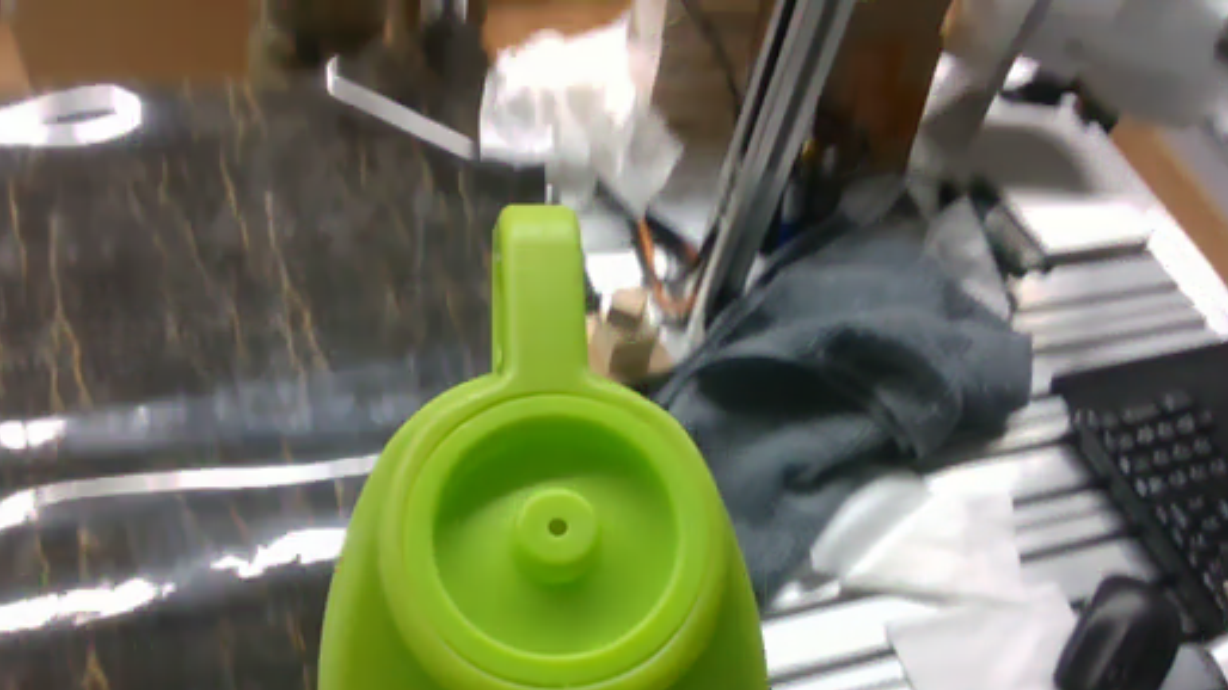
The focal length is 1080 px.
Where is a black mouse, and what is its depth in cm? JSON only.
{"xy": [1128, 633], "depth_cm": 66.5}
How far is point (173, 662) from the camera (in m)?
0.60
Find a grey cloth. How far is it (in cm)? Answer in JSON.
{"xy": [856, 361], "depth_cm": 70.4}
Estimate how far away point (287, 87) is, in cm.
88.3
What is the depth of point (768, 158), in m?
0.63
